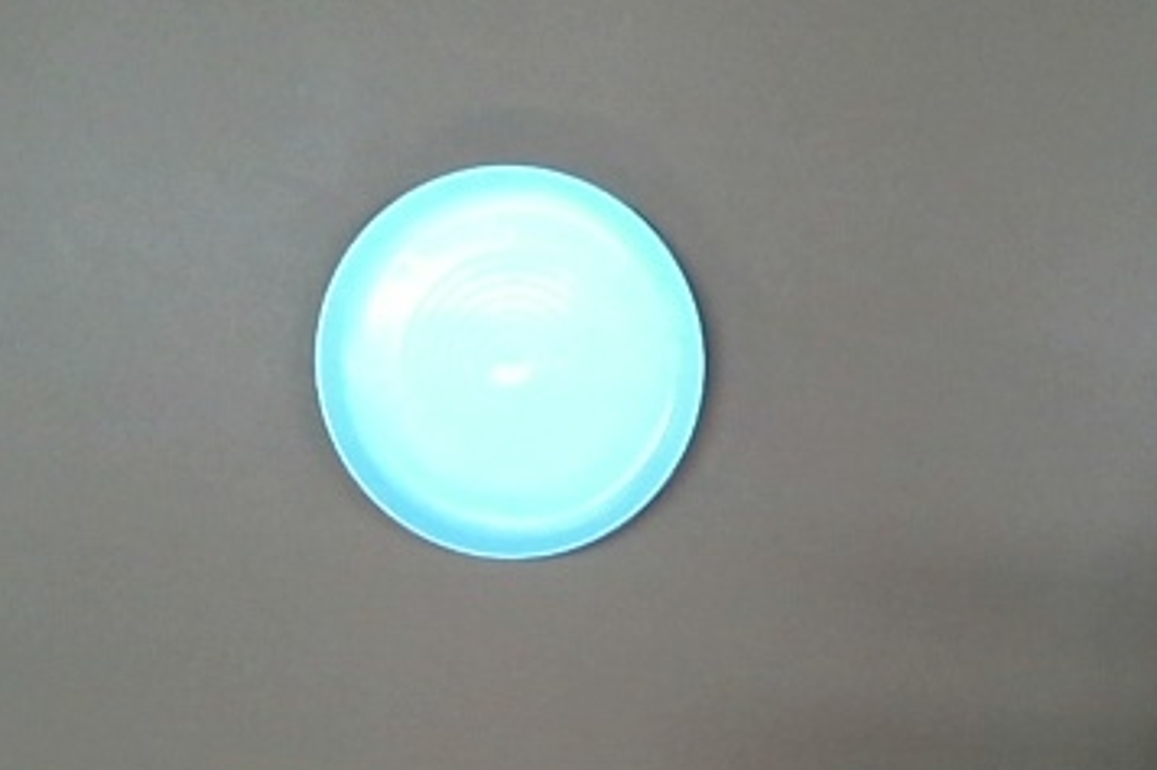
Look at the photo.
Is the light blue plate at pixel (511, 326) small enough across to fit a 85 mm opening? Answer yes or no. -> No
